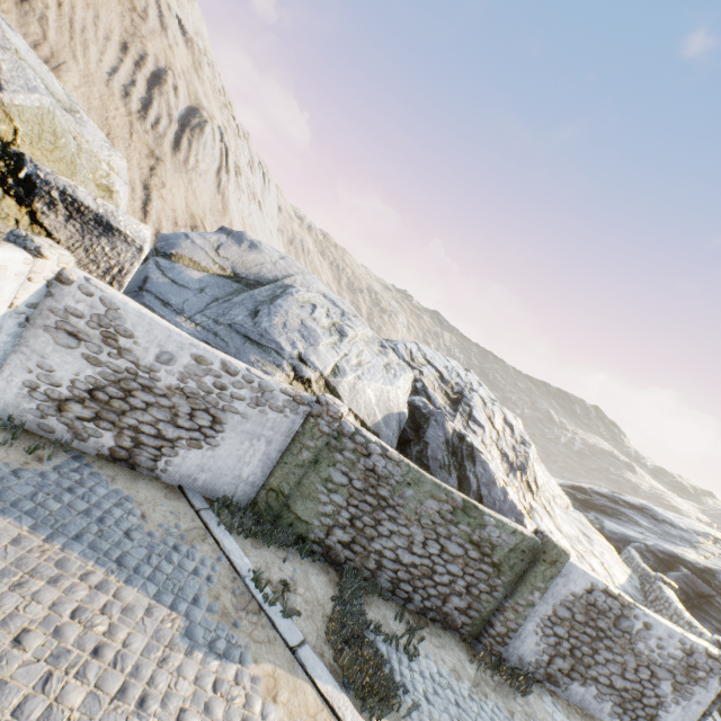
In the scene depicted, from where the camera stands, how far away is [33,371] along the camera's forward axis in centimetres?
650

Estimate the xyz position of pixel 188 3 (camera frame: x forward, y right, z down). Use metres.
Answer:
(48.50, -23.11, -47.97)

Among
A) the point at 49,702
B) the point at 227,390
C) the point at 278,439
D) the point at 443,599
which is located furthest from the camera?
the point at 443,599

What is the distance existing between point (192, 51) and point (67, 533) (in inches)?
1902

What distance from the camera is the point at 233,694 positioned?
471 centimetres

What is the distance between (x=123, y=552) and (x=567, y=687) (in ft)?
35.2

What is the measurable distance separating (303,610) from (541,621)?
6.04 meters

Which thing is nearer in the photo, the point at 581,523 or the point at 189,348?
the point at 189,348

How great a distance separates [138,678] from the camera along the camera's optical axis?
4.27 m

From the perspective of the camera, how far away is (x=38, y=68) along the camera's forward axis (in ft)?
27.8

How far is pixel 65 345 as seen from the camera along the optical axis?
6.54 m

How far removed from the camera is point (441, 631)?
850 cm

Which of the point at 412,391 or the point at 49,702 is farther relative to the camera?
the point at 412,391

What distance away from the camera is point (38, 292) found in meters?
6.15

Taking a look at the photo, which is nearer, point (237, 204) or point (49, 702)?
point (49, 702)

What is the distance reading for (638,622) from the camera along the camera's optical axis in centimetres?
886

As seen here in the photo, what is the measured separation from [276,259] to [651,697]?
1713cm

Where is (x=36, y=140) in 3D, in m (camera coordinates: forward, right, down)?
(7.75, -6.97, -4.74)

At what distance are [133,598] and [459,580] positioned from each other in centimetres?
679

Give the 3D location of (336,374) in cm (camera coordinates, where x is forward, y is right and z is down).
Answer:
(973, -65, 38)

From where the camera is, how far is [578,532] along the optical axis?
17078 millimetres

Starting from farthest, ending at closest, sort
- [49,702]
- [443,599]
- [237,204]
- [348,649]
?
[237,204]
[443,599]
[348,649]
[49,702]

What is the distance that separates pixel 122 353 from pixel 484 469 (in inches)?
398
